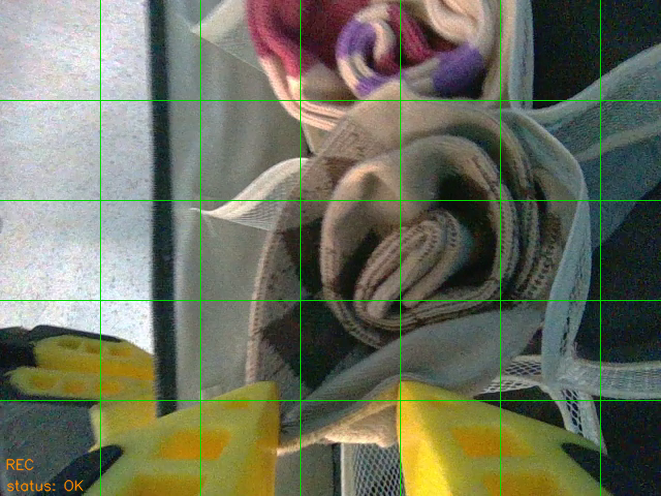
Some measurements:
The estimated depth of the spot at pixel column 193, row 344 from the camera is 6.1 inches.
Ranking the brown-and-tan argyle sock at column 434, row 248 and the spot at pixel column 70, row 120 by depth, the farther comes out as the spot at pixel column 70, row 120.
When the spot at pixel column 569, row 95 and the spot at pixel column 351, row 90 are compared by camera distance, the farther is the spot at pixel column 569, row 95.
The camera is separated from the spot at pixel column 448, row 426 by 2.7 inches.
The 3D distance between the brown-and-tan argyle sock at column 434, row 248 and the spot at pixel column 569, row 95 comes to 4.4 inches.
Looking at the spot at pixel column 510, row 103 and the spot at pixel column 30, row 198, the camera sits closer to the spot at pixel column 510, row 103.
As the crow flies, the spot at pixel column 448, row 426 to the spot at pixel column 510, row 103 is 3.4 inches.
